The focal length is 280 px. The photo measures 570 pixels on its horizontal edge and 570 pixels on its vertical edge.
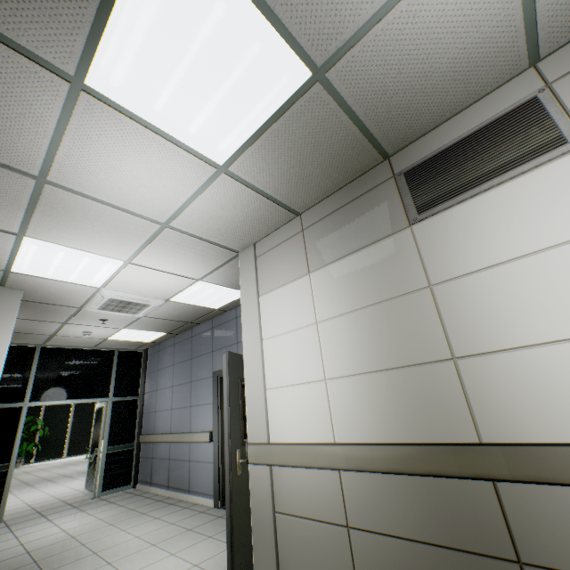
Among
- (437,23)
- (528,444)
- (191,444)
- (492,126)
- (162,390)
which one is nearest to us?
(528,444)

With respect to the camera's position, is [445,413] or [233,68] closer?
[233,68]

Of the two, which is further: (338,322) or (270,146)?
(338,322)

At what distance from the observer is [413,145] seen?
232 cm

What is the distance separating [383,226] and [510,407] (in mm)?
1457

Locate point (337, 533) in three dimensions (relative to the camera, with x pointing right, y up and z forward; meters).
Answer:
(0.38, -1.80, 2.07)

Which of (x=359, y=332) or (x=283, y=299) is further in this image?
(x=283, y=299)

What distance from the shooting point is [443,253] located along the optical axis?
78.0 inches

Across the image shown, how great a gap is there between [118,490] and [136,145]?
7.84 meters

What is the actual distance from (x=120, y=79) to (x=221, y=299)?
3.74 meters

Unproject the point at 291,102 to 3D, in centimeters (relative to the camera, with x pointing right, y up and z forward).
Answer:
(4, 122, 191)

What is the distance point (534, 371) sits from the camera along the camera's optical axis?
154 cm

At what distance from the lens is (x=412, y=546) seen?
174 centimetres

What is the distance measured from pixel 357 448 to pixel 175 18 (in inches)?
110

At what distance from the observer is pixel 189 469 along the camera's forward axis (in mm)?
5492

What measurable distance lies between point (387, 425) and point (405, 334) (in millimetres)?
645

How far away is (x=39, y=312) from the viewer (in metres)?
4.75

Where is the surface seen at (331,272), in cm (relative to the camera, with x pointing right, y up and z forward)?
(43, 11, 261)

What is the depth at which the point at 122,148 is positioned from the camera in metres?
2.07

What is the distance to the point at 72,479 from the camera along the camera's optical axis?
8.82m

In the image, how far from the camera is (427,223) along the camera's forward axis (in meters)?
2.10

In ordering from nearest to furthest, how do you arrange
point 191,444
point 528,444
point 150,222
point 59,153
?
point 528,444, point 59,153, point 150,222, point 191,444

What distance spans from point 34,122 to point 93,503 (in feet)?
23.5
